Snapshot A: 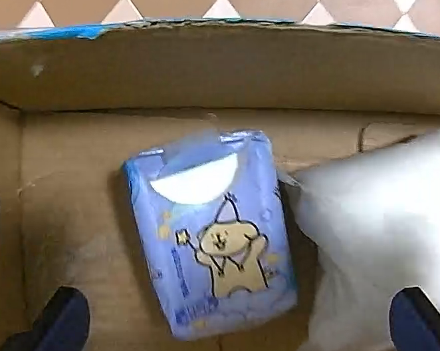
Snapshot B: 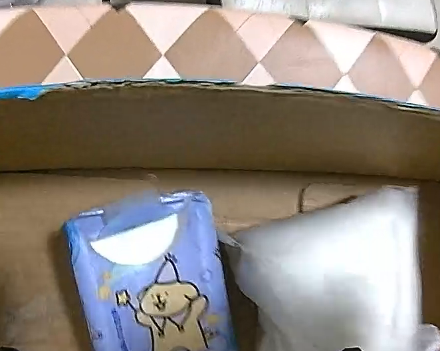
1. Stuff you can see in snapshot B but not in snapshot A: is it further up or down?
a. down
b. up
b
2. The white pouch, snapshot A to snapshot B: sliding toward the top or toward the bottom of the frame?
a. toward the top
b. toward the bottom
b
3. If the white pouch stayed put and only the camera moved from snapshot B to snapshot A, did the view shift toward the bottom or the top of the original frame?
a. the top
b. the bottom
b
